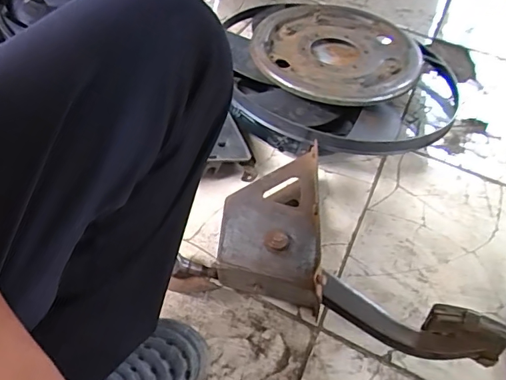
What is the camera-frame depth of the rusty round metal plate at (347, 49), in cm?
81.7
